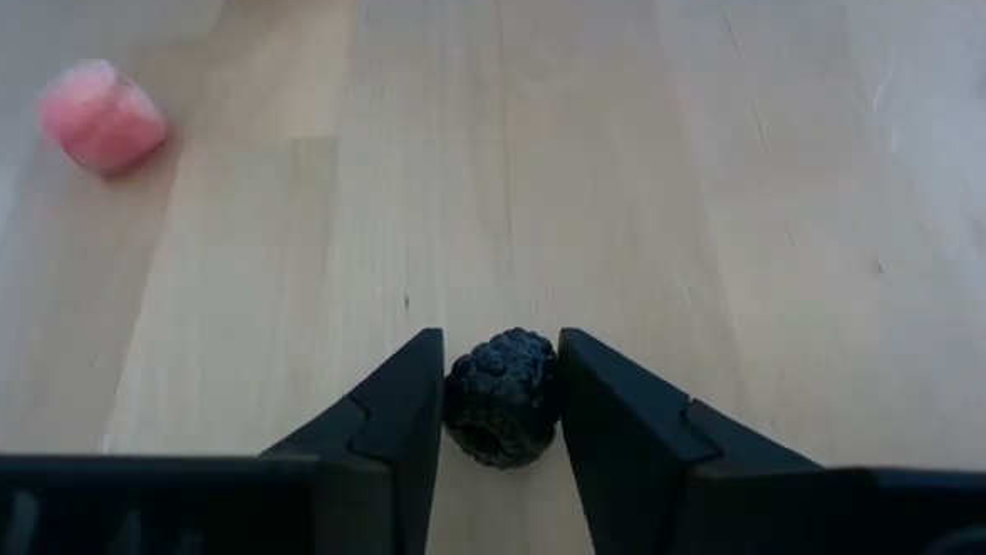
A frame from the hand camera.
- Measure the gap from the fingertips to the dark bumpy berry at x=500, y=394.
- 0.013 m
